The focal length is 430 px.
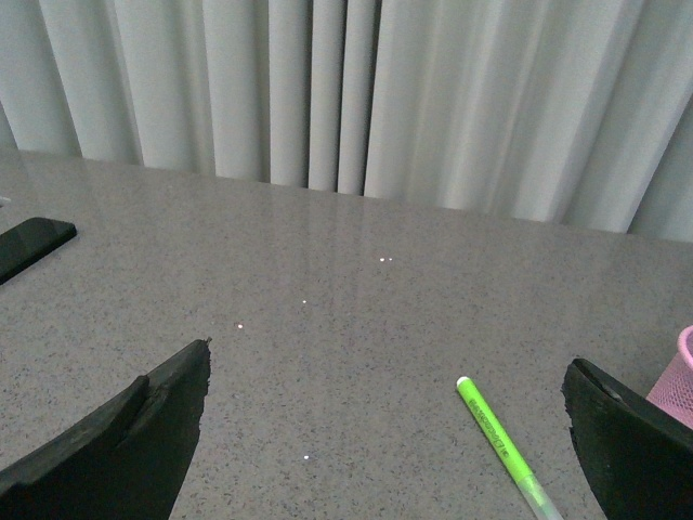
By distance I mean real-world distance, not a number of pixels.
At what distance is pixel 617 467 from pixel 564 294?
48.6cm

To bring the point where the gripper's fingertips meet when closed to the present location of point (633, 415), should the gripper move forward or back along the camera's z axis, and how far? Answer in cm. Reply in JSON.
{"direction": "back", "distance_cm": 2.4}

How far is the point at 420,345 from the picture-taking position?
0.434 metres

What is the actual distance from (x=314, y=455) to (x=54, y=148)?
822 mm

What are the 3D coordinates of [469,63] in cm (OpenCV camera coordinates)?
(17.5, -28.8, 61.1)

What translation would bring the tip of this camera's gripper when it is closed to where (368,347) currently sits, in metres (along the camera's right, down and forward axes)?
(0.013, 0.059, 0.326)

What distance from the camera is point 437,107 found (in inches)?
25.95

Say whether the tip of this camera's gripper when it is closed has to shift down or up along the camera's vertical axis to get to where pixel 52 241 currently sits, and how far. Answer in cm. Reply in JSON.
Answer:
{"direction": "up", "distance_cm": 5.3}

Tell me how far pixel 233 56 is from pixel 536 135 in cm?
47.3

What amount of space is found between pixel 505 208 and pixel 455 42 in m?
0.271

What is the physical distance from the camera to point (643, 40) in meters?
0.564

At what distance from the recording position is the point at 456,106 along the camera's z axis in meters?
0.647

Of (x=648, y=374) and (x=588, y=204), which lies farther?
(x=588, y=204)

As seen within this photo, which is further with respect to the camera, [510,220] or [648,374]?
[510,220]

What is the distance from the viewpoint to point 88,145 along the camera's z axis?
0.790 meters

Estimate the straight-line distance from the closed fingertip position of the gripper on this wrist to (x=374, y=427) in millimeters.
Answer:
272

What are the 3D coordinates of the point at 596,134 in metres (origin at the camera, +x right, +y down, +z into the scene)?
(0.365, -0.192, 0.625)

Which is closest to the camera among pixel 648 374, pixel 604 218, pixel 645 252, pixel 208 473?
pixel 208 473

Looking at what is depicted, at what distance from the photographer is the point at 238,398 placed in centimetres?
37.0

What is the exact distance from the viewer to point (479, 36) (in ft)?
1.919

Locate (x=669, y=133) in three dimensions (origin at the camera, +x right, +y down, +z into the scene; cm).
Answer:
(44.7, -18.3, 59.0)

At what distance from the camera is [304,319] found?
1.505 ft

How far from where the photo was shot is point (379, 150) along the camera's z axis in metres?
0.680

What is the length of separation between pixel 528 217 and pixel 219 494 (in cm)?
60.3

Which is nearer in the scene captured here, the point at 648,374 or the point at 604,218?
the point at 648,374

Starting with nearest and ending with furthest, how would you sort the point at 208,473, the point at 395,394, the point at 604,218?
the point at 208,473 → the point at 395,394 → the point at 604,218

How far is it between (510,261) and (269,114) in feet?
1.499
